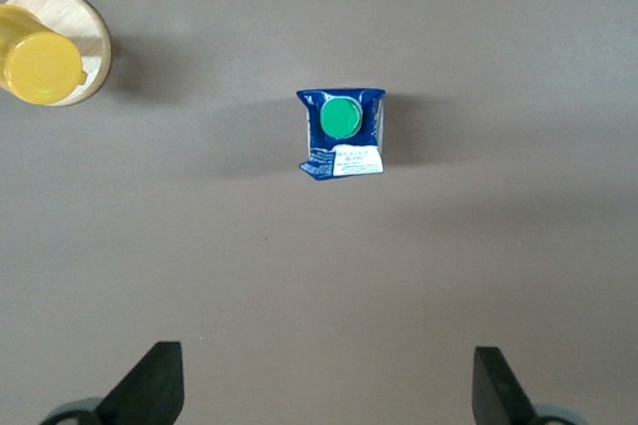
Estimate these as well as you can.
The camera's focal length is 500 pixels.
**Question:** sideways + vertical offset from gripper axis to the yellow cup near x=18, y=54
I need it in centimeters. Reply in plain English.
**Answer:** To center the yellow cup near x=18, y=54 on the tool axis, the gripper moves 27.3 centimeters to the left and 15.0 centimeters up.

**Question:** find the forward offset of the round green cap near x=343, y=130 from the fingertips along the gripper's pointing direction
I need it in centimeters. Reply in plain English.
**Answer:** The forward distance from the fingertips along the approach axis to the round green cap near x=343, y=130 is 22.1 centimeters.

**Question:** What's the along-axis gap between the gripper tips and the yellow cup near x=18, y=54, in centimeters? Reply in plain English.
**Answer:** To be level with the yellow cup near x=18, y=54, the gripper must still advance 25.5 centimeters.

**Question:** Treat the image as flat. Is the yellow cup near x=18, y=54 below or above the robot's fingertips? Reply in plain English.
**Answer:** In the image, the yellow cup near x=18, y=54 is above the robot's fingertips.

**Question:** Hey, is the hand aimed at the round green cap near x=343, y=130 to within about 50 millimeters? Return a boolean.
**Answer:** false

